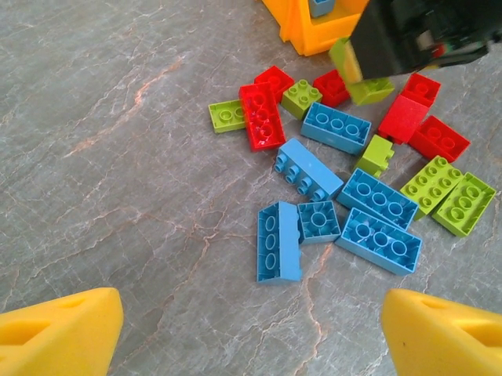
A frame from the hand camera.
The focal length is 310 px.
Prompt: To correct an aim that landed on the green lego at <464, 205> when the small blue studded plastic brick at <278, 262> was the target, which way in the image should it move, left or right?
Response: left

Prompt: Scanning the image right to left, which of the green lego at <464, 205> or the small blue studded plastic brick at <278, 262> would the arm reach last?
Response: the small blue studded plastic brick

